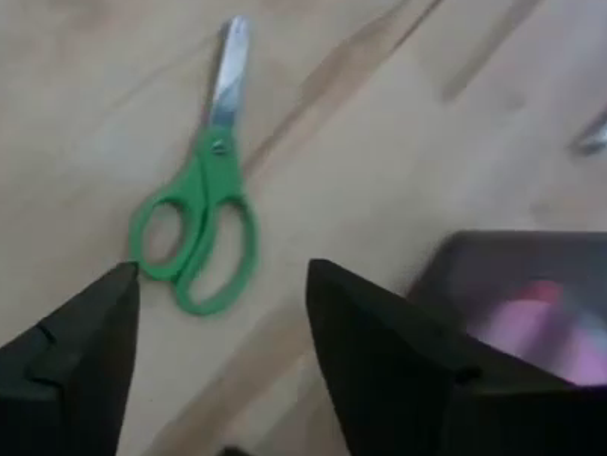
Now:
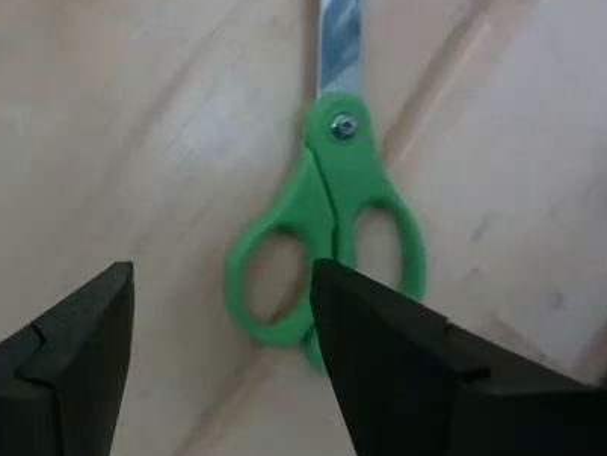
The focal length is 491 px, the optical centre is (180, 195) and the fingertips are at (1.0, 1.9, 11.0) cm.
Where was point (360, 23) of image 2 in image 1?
[240, 91]
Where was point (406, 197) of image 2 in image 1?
[253, 201]
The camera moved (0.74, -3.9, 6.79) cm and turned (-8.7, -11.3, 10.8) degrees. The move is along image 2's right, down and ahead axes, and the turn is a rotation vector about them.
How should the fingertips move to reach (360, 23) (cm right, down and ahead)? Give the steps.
Same point in image 1: (240, 91)
Lens distortion: small
Corrected for the turn = (240, 91) rotated by (8.7, 11.3, -10.8) degrees = (317, -16)
Parallax in x = 317 - 360 = -43 px
Pixels from centre = 317 - 180 = 137 px
Depth = (focal length * move right - pixels from centre * move ahead) / parallax = (491 * 0.74 - 137 * 6.79) / (-43) = (363.34 - 930.23) / (-43) = -566.89 / (-43) = 13.2 cm
Right of the camera = (x - centre x) * depth / focal length = (360 - 180) * 13.2 / 491 = 4.8 cm
Down from the camera = (y - centre y) * depth / focal length = (23 - 195) * 13.2 / 491 = -4.6 cm
Offset = (right, down, depth) - fingertips = (4.8, -4.6, 13.2) - (1.0, 1.9, 11.0) = (3.8, -6.5, 2.2) cm
Is that point where the fingertips would close? no
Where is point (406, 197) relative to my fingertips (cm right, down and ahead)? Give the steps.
Same point in image 1: (253, 201)
Lens distortion: small
Corrected for the turn = (253, 201) rotated by (8.7, 11.3, -10.8) degrees = (350, 100)
Parallax in y = 100 - 197 = -97 px
Pixels from centre = 100 - 195 = -95 px
Depth = (focal length * move down - pixels from centre * move ahead) / parallax = (491 * (-3.9) - (-95) * 6.79) / (-97) = (-1914.9 - (-645.05)) / (-97) = -1269.85 / (-97) = 13.1 cm
Right of the camera = (x - centre x) * depth / focal length = (406 - 180) * 13.1 / 491 = 6.0 cm
Down from the camera = (y - centre y) * depth / focal length = (197 - 195) * 13.1 / 491 = 0.1 cm
Offset = (right, down, depth) - fingertips = (6.0, 0.1, 13.1) - (1.0, 1.9, 11.0) = (5.0, -1.8, 2.1) cm
Is that point where the fingertips would close? no
